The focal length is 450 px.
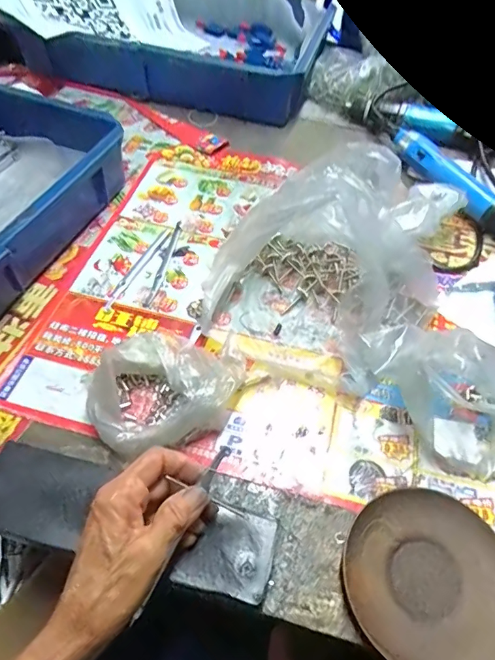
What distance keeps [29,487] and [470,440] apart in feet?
1.145

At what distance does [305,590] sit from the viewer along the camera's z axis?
30.9cm

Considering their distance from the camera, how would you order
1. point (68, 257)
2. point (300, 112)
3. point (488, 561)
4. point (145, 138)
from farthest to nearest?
point (300, 112)
point (145, 138)
point (68, 257)
point (488, 561)

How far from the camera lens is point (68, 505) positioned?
0.327m

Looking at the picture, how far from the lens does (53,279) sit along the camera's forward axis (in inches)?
18.67

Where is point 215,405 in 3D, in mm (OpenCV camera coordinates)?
(-24, 58, 349)

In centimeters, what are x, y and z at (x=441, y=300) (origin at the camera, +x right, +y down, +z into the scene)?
(24.2, -3.7, 56.2)

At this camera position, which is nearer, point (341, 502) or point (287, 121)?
point (341, 502)

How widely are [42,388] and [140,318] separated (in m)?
0.107

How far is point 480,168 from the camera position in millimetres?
590

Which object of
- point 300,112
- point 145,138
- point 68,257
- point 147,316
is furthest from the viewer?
point 300,112

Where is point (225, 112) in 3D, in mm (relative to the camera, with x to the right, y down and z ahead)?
(-32, -324, 682)

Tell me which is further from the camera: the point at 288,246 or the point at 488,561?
the point at 288,246

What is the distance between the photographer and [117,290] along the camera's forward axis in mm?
463

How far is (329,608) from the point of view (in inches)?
11.88

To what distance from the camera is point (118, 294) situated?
0.461 metres

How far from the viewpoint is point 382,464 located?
14.28 inches

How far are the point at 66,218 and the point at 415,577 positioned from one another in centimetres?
44.9

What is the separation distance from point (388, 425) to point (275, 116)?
0.479 m

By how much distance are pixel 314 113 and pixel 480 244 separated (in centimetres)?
34.5

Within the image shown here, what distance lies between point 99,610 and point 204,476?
96 mm

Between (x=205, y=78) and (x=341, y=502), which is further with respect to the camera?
(x=205, y=78)

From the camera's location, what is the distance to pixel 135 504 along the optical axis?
0.270 metres
